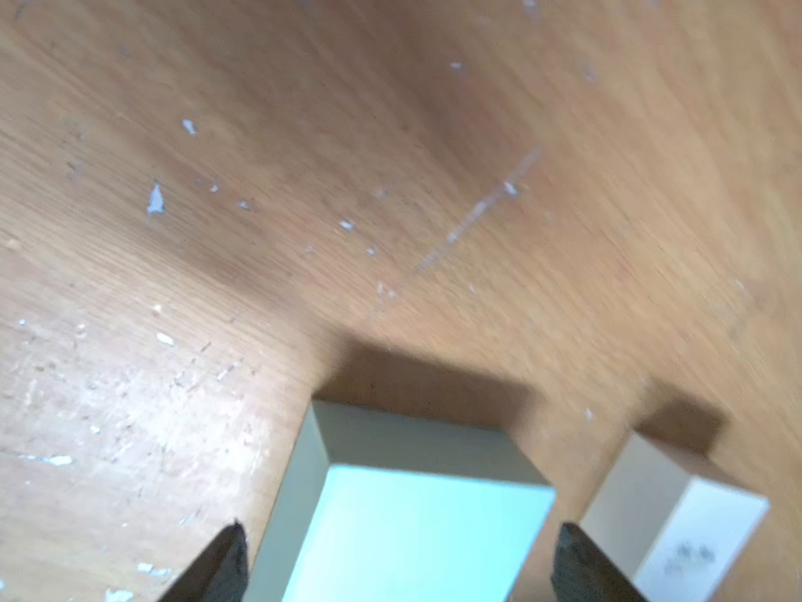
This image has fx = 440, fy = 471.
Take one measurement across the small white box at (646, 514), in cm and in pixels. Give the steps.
Actual span: about 8.3 cm
Edge pixels: (602, 485), (729, 568)
Apparent span = sqrt((729 - 602)^2 + (568 - 485)^2) = 152 px
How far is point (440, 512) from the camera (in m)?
0.146
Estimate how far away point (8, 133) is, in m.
0.105
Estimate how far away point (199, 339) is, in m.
0.136
